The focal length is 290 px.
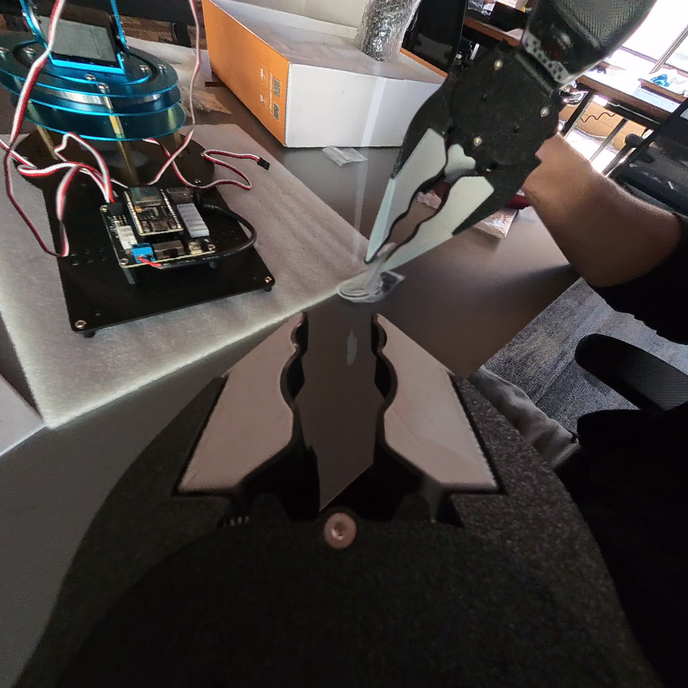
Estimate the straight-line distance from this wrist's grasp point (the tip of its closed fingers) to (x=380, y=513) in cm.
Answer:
11.5

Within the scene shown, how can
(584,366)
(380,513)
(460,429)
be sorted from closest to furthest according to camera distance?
1. (460,429)
2. (380,513)
3. (584,366)

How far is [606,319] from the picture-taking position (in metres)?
1.615

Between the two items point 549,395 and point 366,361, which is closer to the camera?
point 366,361

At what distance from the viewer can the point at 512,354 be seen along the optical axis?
1.284 metres

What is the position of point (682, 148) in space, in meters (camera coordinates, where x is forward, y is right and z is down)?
(1.423, 1.670, -0.966)

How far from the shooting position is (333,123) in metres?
0.398

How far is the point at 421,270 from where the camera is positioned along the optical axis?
11.95 inches

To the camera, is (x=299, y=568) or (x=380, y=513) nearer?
(x=299, y=568)

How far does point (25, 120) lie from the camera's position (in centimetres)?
29.9

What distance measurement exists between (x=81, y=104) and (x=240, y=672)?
1.042ft

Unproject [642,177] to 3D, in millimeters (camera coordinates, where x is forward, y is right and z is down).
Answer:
(1562, 1615, -899)

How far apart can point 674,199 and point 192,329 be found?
7.838ft

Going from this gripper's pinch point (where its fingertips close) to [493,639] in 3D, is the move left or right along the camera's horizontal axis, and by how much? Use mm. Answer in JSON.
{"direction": "right", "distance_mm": 21}

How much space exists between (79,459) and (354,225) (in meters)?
0.299

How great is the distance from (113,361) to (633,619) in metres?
0.329

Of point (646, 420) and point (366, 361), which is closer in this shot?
point (366, 361)

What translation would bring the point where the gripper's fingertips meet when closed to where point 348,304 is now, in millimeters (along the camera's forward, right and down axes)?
(100, 4, -20)

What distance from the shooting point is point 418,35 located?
192.1 cm

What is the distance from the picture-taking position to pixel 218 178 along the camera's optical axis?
1.005 feet

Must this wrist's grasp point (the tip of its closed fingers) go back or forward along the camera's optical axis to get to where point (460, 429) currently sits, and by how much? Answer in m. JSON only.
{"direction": "back", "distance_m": 0.077}

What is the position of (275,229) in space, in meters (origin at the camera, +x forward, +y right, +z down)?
(0.282, -0.067, -0.112)

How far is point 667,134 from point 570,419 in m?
1.528

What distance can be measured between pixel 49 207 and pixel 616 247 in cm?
53.7

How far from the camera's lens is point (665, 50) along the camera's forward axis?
148.84 inches

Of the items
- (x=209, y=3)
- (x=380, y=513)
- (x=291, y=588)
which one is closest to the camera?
(x=291, y=588)

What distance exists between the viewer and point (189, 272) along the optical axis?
0.218 m
